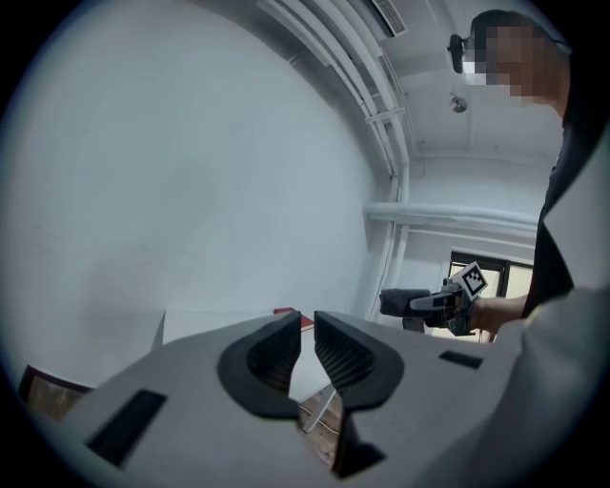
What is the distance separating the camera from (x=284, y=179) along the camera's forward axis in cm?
87.6

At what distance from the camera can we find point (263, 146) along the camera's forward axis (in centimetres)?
73.1

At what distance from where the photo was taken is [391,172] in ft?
5.821

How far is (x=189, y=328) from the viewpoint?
0.462 m

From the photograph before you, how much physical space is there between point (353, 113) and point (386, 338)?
7.097 ft

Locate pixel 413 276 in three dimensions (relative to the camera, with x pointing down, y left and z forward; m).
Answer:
(0.434, -1.371, 1.569)

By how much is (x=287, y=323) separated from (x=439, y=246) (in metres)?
2.207

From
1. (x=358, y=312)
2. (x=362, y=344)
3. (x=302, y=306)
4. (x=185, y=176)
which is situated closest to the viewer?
(x=362, y=344)

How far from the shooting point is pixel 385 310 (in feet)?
0.973

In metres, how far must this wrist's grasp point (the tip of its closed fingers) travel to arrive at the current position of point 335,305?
1.647

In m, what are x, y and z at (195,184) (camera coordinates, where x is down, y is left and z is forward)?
(-0.268, 0.502, 0.532)

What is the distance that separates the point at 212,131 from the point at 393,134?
76.79 inches

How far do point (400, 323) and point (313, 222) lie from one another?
5.348 feet

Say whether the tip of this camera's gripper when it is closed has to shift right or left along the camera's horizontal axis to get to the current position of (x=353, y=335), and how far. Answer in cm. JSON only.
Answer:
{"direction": "right", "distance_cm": 1.9}

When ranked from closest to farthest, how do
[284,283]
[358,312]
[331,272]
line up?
[284,283] → [331,272] → [358,312]

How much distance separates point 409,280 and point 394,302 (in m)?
1.750

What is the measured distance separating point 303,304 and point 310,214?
0.751m

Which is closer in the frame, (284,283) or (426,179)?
(284,283)

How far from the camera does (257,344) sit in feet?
0.209

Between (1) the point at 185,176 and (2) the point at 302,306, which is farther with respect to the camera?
(2) the point at 302,306

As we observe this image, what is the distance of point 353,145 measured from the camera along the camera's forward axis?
141.1 cm

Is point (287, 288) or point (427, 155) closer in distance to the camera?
point (287, 288)

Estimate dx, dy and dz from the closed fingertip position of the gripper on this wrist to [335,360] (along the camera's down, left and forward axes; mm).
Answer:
(28, -12, -28)

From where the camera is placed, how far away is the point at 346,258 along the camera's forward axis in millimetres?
1593

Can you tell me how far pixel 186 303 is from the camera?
55.8 cm

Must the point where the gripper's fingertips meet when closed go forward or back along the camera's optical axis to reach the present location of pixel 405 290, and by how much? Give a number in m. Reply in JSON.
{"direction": "forward", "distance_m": 0.184}

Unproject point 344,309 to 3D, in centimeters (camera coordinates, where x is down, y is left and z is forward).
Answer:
(87.6, -50.5, 176.2)
